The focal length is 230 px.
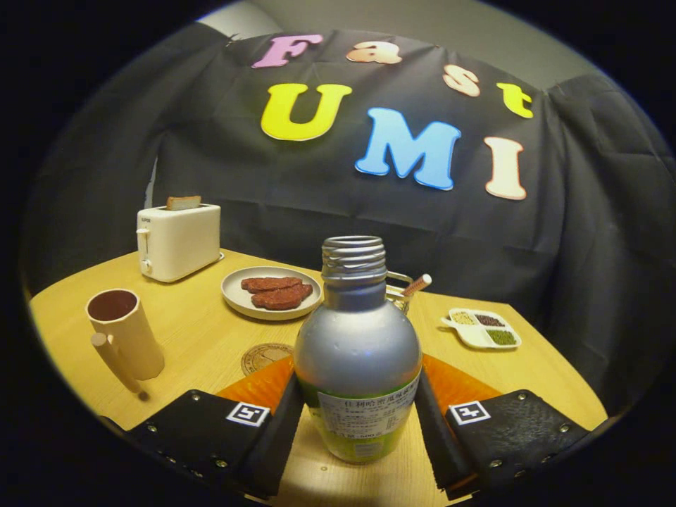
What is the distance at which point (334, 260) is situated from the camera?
0.299 feet

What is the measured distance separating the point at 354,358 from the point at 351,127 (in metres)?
0.76

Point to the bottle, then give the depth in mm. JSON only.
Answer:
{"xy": [356, 352], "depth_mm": 85}

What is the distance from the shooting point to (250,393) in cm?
8.4

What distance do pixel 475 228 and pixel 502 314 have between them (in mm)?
329

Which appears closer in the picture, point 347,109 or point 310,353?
point 310,353

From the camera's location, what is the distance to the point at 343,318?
9.3 centimetres

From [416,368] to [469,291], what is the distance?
0.72m

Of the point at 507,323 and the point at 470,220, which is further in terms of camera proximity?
the point at 470,220

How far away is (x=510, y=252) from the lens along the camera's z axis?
2.066 feet

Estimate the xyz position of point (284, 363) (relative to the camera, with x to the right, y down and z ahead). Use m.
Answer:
(-0.034, 0.074, 0.120)

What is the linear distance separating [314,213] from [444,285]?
0.50 metres

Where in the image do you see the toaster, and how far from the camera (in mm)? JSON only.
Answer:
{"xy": [178, 241], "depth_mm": 420}

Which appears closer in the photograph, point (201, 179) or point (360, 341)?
point (360, 341)

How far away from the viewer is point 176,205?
0.44 meters

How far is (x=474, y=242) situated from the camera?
0.65m

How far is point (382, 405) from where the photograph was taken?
83 mm

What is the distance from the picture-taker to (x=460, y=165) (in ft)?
2.04

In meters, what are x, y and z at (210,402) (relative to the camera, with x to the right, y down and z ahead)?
(-0.056, 0.070, 0.065)
